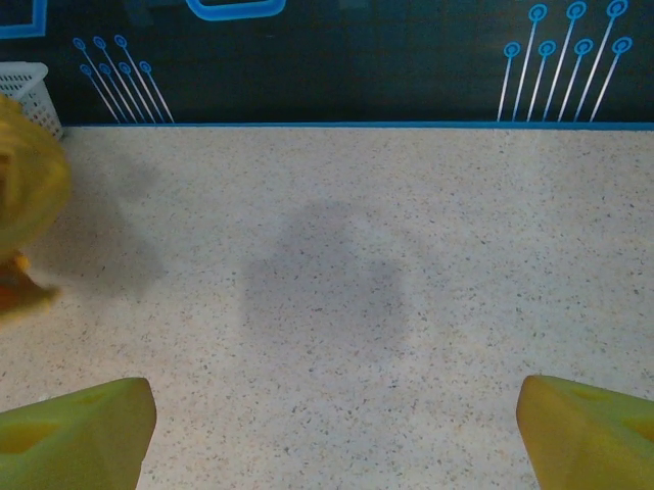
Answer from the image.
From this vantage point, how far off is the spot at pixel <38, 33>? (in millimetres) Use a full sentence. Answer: The spot at pixel <38, 33> lies at roughly 577mm from the camera.
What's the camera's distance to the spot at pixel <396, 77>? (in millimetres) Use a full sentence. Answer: In this image, the depth of the spot at pixel <396, 77> is roughly 511mm.
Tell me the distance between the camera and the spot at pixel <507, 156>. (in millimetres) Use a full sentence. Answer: Relative to the camera, the spot at pixel <507, 156> sits at a depth of 474mm.
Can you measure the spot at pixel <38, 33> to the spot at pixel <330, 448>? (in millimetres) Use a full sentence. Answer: The spot at pixel <38, 33> and the spot at pixel <330, 448> are 688mm apart.
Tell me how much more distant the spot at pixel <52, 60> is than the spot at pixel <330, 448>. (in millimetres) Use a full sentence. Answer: The extra depth of the spot at pixel <52, 60> over the spot at pixel <330, 448> is 295mm.
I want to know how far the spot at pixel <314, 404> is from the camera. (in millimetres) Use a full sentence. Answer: The spot at pixel <314, 404> sits 340mm from the camera.
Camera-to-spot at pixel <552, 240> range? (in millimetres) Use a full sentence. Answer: The spot at pixel <552, 240> has a depth from the camera of 396mm.
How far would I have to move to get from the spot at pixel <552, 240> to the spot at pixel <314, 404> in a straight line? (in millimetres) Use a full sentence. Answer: The estimated distance from the spot at pixel <314, 404> to the spot at pixel <552, 240> is 280mm.
